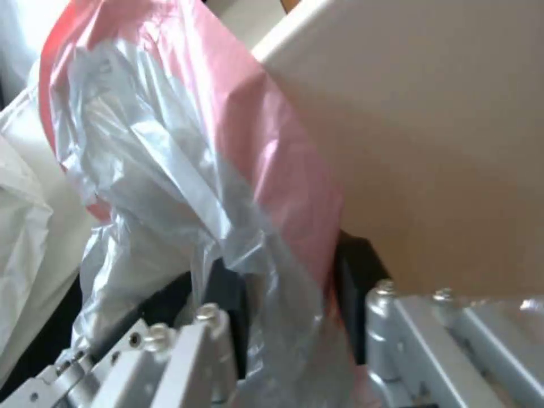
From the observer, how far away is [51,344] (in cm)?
42.9

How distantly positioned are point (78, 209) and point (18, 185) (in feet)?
0.338

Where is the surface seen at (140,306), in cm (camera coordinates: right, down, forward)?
(-7.2, 4.1, 15.0)

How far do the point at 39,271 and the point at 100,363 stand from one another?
0.389 meters

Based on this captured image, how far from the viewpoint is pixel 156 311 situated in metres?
0.150

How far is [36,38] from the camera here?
0.535 m

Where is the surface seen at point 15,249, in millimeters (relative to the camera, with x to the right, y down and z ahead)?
(-364, 47, 385)

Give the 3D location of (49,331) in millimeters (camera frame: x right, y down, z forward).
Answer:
(-351, 148, 428)

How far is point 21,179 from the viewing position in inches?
14.82

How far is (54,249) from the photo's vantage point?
17.09 inches

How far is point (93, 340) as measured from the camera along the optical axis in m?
0.139

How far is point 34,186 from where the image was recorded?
0.391 m

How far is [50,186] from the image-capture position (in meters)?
0.449

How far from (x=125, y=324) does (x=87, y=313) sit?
20mm

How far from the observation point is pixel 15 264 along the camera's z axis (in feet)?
1.262
